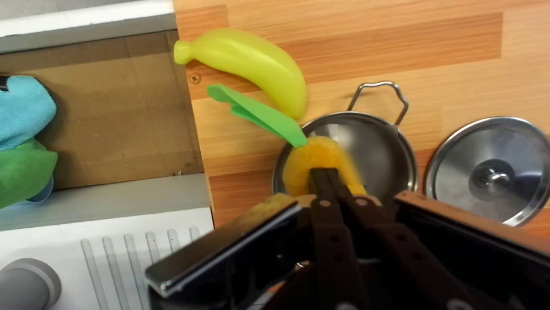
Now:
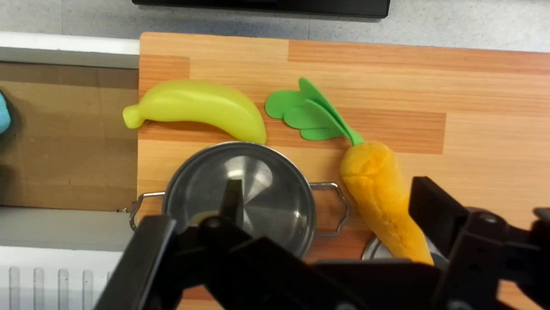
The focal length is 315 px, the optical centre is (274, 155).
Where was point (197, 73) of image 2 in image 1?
[236, 20]
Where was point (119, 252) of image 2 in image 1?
[198, 208]
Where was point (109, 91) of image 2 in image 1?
[141, 60]
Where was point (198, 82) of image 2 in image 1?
[242, 29]
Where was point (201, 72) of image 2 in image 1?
[240, 18]
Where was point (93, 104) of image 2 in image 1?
[129, 75]
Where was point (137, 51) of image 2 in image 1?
[171, 9]
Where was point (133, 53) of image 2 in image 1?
[166, 12]
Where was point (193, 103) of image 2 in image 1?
[243, 52]
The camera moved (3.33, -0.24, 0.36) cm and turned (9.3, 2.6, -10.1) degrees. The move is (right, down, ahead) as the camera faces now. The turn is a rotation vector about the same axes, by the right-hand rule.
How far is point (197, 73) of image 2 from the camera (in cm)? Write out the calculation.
In image 1: (236, 20)
Lens distortion: small
With the camera's turn undone = (236, 20) rotated by (-9.3, -2.6, 10.1) degrees = (243, 71)
Shift in x = 243 − 197 = 46 px
Pixels from centre = 243 − 274 = -31 px
Depth = (focal length × move right − pixels from centre × move ahead) / shift = (315 × 3.33 − (-31) × 0.36) / 46 = (1048.95 − (-11.16)) / 46 = 1060.11 / 46 = 23.0 cm
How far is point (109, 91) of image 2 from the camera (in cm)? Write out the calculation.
In image 1: (141, 60)
Lens distortion: small
With the camera's turn undone = (141, 60) rotated by (-9.3, -2.6, 10.1) degrees = (144, 90)
Shift in x = 144 − 109 = 35 px
Pixels from centre = 144 − 274 = -130 px
Depth = (focal length × move right − pixels from centre × move ahead) / shift = (315 × 3.33 − (-130) × 0.36) / 35 = (1048.95 − (-46.8)) / 35 = 1095.75 / 35 = 31.3 cm
